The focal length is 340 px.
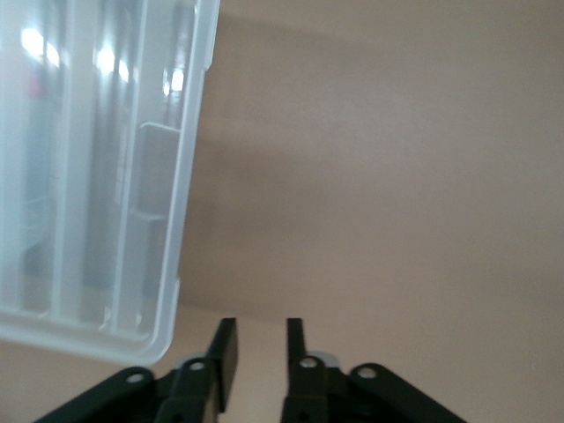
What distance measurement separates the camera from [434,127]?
455mm

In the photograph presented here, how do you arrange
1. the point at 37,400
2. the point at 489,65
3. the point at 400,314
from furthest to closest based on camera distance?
the point at 37,400 → the point at 400,314 → the point at 489,65

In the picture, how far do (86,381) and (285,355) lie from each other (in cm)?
32.4

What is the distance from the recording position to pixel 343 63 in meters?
0.441

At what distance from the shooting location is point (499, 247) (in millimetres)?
487

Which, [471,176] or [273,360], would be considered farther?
[273,360]

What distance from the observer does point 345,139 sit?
0.462 m

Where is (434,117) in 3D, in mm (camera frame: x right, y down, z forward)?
(201, -127, 452)

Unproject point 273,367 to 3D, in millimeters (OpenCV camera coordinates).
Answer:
(-17, 248, 542)

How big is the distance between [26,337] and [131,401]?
13.28 inches

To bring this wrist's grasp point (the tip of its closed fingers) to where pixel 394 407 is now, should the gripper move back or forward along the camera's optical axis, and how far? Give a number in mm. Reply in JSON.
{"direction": "back", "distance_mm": 71}

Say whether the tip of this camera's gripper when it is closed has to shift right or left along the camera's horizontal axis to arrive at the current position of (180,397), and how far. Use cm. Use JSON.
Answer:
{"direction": "left", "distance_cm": 1.9}

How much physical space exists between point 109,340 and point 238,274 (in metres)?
0.193

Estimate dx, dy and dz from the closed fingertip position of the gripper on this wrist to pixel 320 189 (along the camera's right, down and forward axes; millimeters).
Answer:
(61, -92, 314)

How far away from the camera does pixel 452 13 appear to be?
0.424 metres

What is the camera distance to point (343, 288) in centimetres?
50.9

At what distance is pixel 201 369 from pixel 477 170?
0.470m

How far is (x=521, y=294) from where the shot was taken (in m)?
0.502

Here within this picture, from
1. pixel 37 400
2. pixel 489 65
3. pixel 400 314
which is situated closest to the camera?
pixel 489 65

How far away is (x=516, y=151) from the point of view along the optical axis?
1.502 ft

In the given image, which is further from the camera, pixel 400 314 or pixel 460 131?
pixel 400 314

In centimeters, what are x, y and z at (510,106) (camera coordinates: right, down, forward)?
(29.9, -14.1, 44.6)

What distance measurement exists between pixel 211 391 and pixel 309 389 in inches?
1.26

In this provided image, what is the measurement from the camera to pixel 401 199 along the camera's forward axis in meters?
0.477

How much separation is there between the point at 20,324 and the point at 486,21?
0.645 metres

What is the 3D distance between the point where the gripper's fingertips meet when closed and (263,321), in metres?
0.377

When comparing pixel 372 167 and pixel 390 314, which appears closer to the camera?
pixel 372 167
